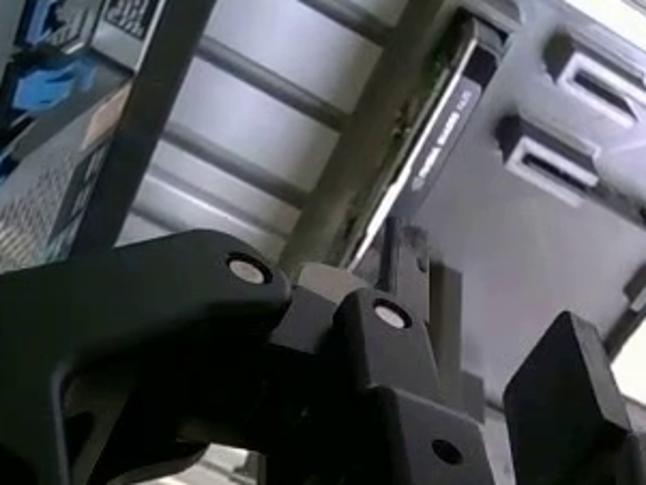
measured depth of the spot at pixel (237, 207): 0.38 meters
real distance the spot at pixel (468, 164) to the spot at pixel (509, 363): 0.10 meters
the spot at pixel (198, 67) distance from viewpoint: 0.36 meters
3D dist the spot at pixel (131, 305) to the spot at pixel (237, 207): 0.29 meters
